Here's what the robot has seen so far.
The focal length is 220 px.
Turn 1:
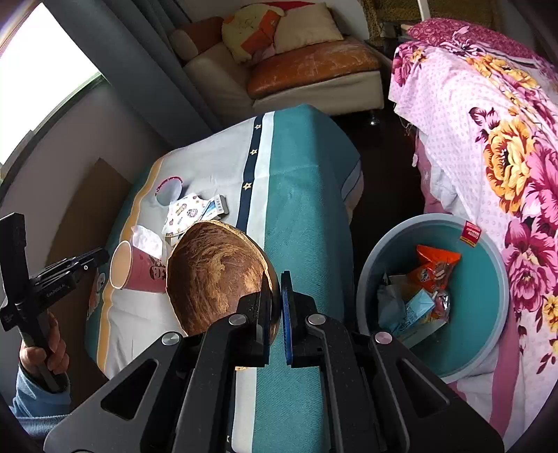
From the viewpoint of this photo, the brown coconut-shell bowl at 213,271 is 153 mm away.
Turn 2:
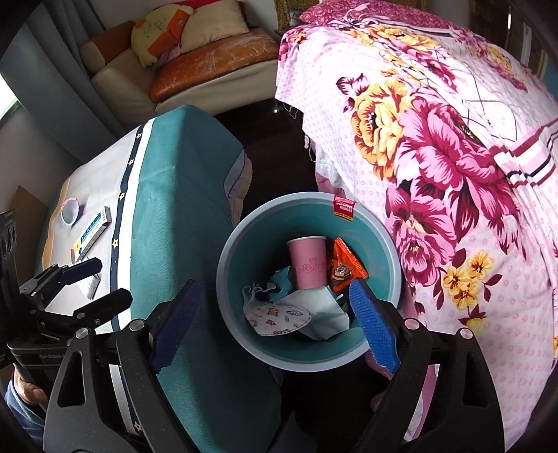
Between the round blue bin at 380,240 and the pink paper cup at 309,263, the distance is 126 mm.
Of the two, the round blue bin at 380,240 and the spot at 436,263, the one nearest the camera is the spot at 436,263.
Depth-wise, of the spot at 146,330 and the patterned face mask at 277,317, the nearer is the spot at 146,330.
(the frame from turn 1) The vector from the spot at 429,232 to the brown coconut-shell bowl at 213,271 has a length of 302 mm.
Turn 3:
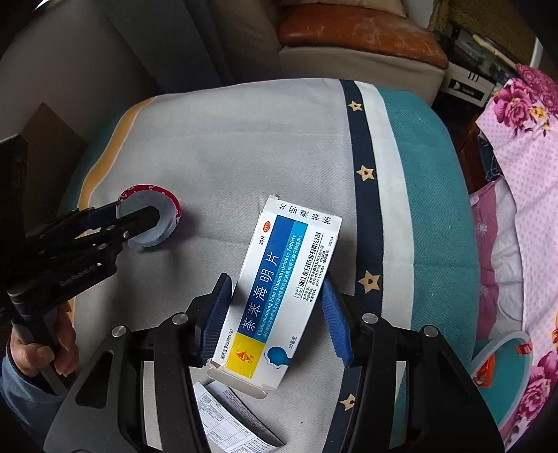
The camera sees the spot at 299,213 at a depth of 117 mm.
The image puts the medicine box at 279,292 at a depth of 111 mm.
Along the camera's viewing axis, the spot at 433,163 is 158 mm out.
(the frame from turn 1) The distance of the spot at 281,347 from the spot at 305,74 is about 980 mm.
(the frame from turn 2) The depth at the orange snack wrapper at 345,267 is 334 mm.
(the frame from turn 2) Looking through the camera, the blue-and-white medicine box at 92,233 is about 268 mm away.
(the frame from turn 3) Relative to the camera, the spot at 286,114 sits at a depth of 203 mm.
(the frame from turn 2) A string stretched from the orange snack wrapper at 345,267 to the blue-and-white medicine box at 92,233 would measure 436 mm.
